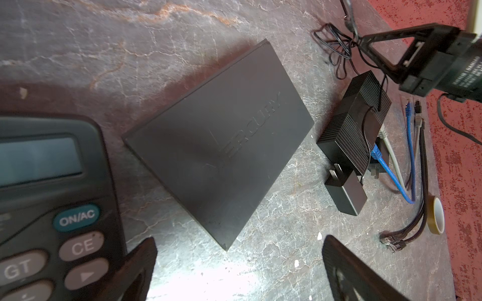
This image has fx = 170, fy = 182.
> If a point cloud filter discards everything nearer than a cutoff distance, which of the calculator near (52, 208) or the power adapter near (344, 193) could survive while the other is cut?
The power adapter
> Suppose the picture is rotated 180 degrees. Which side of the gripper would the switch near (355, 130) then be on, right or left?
Left
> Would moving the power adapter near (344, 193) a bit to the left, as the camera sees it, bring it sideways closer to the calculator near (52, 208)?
Yes
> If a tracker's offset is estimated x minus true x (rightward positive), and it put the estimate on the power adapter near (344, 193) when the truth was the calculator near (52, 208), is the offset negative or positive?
Positive
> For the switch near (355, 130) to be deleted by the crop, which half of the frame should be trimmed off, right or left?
Right
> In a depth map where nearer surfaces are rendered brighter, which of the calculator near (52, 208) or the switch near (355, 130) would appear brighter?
The calculator
